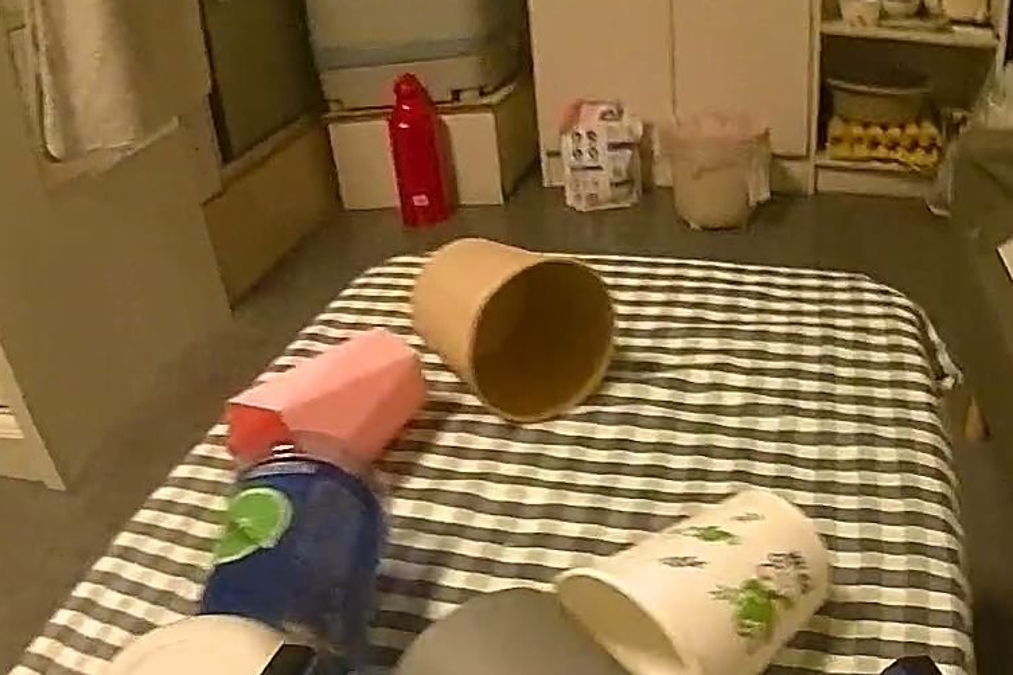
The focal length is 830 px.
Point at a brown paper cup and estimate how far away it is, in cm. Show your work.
Position in the image: (521, 330)
Opposite edges: (412, 311), (610, 356)
Size in the image = √((610 - 412)² + (356 - 311)²) = 203 px
True size ≈ 11.0 cm
Depth = focal length · true size / size in the image = 830 · 11.0 / 203 = 45.0 cm
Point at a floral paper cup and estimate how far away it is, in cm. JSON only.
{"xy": [702, 596], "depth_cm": 24.8}
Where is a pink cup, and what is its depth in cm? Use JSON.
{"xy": [327, 402], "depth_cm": 36.6}
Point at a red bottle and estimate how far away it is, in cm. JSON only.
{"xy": [419, 148], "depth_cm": 192.0}
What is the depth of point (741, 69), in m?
1.87
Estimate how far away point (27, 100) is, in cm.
102.8
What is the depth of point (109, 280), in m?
1.30
